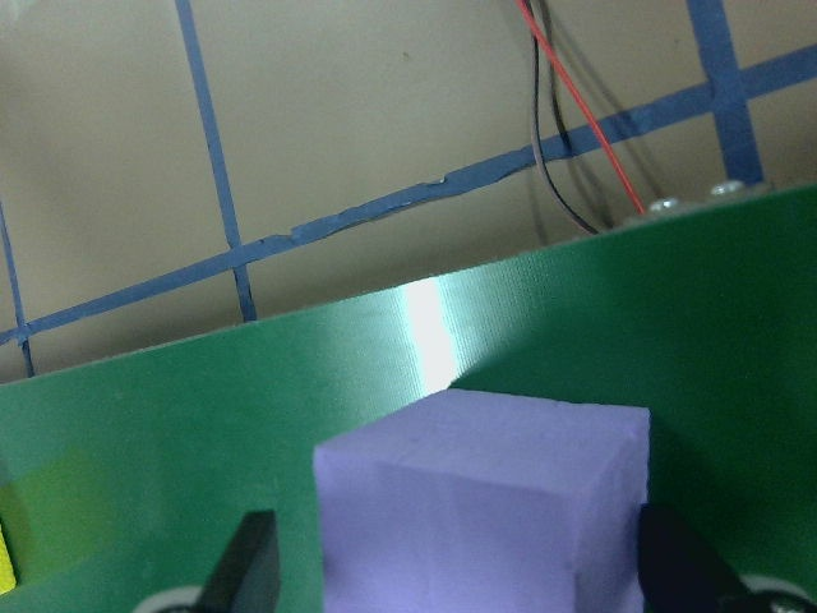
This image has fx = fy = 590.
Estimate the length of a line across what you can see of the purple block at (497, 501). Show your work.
Real size ≈ 7.8 cm
Edges: (319, 501), (644, 501)
Size in the image = 644 - 319 = 325 px
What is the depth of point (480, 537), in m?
0.117
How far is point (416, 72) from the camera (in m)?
0.247
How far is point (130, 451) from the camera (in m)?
0.263
